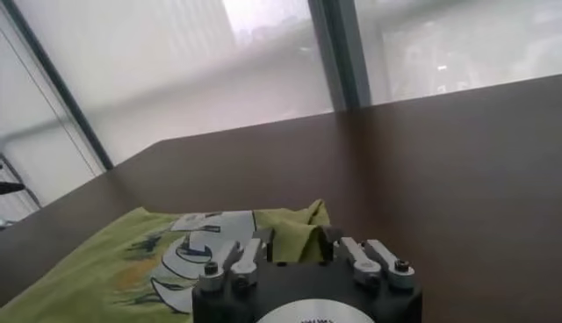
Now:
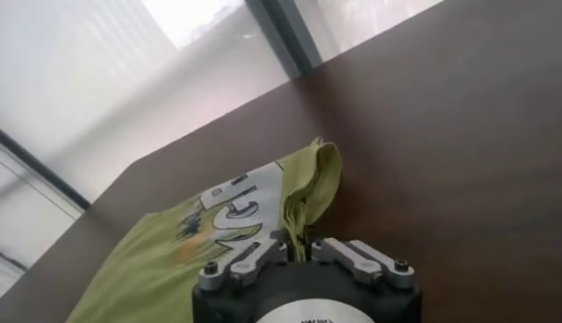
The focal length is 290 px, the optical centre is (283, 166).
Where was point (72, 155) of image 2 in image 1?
[110, 115]
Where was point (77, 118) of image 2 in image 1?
[126, 83]
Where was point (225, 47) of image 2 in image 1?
[282, 58]
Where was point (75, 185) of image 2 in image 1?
[104, 142]
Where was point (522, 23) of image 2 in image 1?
out of view
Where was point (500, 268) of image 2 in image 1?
out of view
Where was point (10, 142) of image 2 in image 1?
[62, 86]
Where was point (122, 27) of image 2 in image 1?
[193, 13]
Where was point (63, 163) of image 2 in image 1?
[100, 119]
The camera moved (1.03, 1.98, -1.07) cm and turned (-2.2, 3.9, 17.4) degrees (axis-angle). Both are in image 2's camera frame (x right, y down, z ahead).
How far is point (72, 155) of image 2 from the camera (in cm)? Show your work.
In image 1: (110, 115)
Lens distortion: small
Corrected for the turn = (110, 115) rotated by (2.2, -3.9, -17.4) degrees = (72, 161)
Parallax in y = 161 - 155 = 6 px, too small to triangulate
Depth ~ 107.9 cm
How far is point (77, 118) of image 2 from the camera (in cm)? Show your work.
In image 1: (126, 83)
Lens distortion: small
Corrected for the turn = (126, 83) rotated by (2.2, -3.9, -17.4) degrees = (78, 124)
Parallax in y = 124 - 118 = 6 px, too small to triangulate
Depth ~ 96.5 cm
